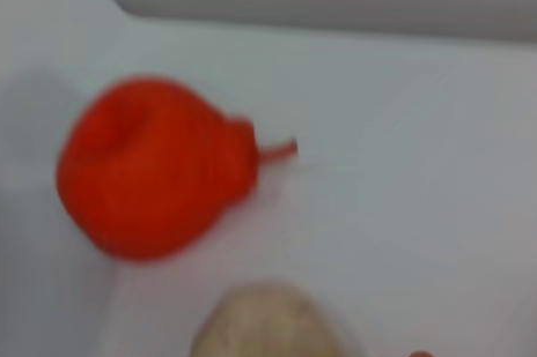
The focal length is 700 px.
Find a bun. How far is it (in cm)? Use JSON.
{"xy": [264, 346], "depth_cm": 22.9}
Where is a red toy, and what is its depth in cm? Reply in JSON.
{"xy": [155, 168], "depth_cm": 28.5}
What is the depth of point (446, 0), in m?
0.37
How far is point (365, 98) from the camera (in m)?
0.35
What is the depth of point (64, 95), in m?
0.43
